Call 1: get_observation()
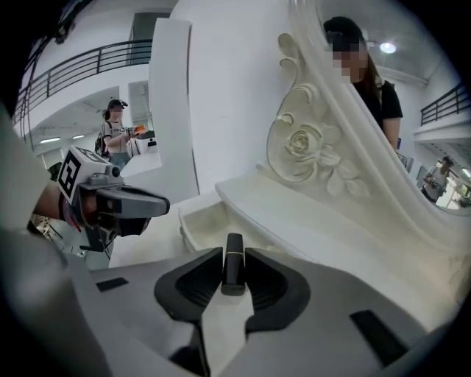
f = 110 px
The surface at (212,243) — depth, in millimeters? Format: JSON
{"estimate_mm": 203}
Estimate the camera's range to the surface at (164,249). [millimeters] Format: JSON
{"estimate_mm": 196}
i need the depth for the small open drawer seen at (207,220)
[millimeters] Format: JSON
{"estimate_mm": 227}
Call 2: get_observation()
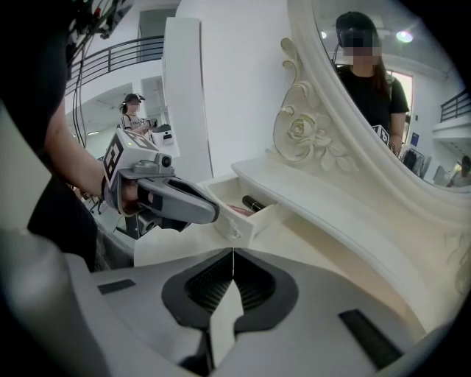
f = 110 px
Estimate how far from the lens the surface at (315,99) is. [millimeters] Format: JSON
{"estimate_mm": 156}
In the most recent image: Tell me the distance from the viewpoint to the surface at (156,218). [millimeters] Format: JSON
{"estimate_mm": 154}
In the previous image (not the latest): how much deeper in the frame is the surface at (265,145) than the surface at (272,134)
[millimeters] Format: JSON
{"estimate_mm": 79}
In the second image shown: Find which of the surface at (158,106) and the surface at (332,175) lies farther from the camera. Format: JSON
{"estimate": "surface at (158,106)"}
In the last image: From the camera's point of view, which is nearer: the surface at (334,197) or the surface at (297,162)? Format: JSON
{"estimate": "surface at (334,197)"}
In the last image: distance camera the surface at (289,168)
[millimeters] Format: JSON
{"estimate_mm": 270}
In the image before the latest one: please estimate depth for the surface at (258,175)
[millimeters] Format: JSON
{"estimate_mm": 291}
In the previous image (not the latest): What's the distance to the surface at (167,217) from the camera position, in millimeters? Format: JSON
{"estimate_mm": 278}
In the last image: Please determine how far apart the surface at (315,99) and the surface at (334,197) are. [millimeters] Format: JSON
{"estimate_mm": 195}
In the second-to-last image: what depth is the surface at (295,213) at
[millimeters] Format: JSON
{"estimate_mm": 164}
